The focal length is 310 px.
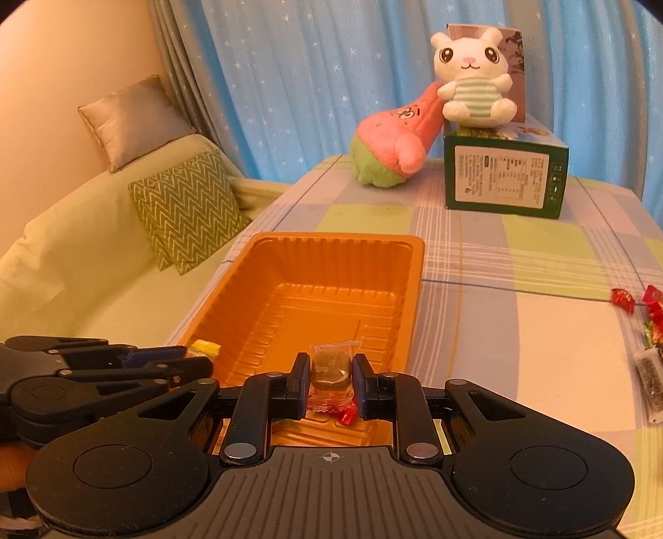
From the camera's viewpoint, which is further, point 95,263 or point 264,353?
point 95,263

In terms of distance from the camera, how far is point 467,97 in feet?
1.21

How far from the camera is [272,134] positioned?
1.17 metres

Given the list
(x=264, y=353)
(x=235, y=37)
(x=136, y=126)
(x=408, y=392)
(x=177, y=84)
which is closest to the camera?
(x=408, y=392)

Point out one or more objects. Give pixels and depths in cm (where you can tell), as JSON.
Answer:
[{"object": "dark packet", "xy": [647, 371]}, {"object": "brown cube", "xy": [330, 366], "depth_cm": 13.2}]

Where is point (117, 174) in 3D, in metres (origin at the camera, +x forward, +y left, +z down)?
(0.985, 0.864, -0.459)

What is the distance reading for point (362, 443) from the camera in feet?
0.78

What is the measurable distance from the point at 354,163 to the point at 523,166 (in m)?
0.32

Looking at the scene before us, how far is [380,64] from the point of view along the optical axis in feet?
2.25

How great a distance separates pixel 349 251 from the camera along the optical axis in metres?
0.36

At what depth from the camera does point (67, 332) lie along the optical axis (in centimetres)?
90.4

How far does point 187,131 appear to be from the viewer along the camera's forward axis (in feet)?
3.98

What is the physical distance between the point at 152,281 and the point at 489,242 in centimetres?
117.8

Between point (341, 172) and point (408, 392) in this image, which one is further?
point (341, 172)

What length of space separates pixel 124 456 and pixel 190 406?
2.7 centimetres

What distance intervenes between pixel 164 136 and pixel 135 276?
631 mm

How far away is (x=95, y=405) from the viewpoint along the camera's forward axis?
3.75 inches

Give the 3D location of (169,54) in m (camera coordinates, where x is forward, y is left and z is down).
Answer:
(1.039, 0.776, -1.126)
